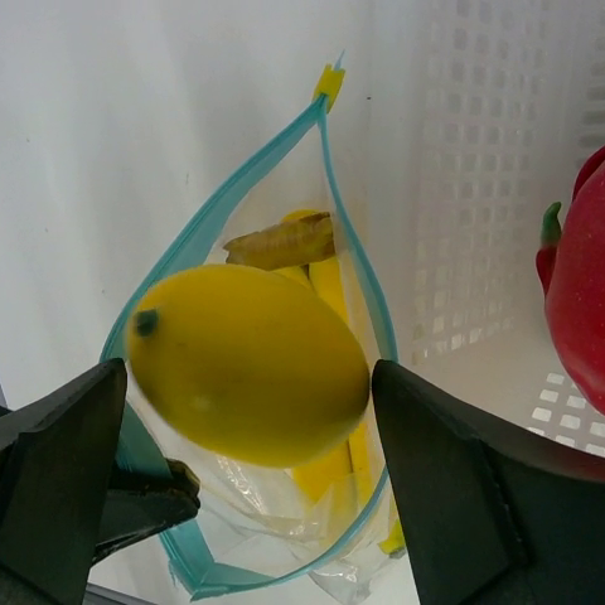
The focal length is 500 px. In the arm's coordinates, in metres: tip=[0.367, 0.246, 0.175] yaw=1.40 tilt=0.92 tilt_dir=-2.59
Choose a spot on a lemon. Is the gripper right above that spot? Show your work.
Lemon: at (248, 366)
Going straight down, the gripper lands at: (247, 372)
Gap right in the image ≈ 0.013 m
Gap up in the image ≈ 0.009 m
Image right, in the arm's axes = (cos(yaw), sin(yaw)) = (cos(1.40), sin(1.40)) = (0.170, 0.985)
Image up, in the arm's axes = (-sin(yaw), cos(yaw)) = (-0.985, 0.170)
Move = gap right × image right + gap up × image up = 0.013 × (0.170, 0.985) + 0.009 × (-0.985, 0.170) = (-0.007, 0.014) m
New position = tip + move = (0.367, 0.246) + (-0.007, 0.014) = (0.360, 0.260) m
Length of the move = √((-0.007)² + 0.014²) = 0.016 m
Lined up (within 0.02 m)? 0.016 < 0.02, so yes
